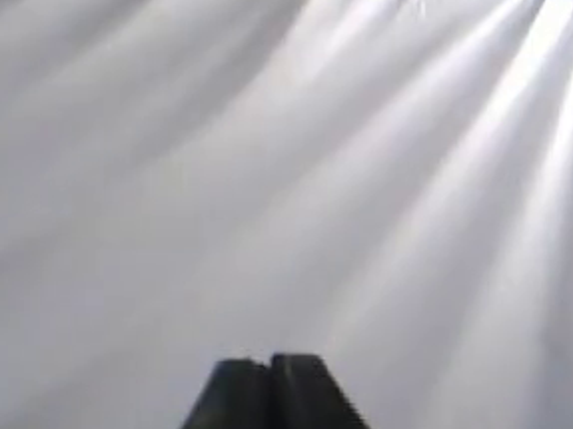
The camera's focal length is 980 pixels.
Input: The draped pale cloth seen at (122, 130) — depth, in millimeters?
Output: 1151 mm from the camera.
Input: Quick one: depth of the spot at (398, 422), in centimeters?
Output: I'd estimate 125 cm.
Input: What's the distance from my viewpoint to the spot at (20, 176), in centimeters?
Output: The depth is 113 cm.
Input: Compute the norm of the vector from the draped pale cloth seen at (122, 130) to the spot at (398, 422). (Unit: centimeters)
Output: Just about 50 cm.
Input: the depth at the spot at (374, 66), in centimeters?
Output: It's roughly 122 cm from the lens.
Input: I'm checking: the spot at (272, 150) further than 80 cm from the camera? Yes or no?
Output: yes
